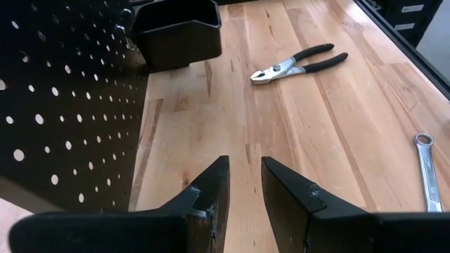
Would the gripper still be short of the black bin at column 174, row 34 after advancing 40 cm in the direction it points?
no
Would the gripper still be short of the wrench after advancing 20 cm in the direction it points?
no
Would the gripper still be short of the pliers after advancing 57 cm in the direction it points?
no
Are you pointing at the pliers closely enough that the miss is under 3.2 cm?
no
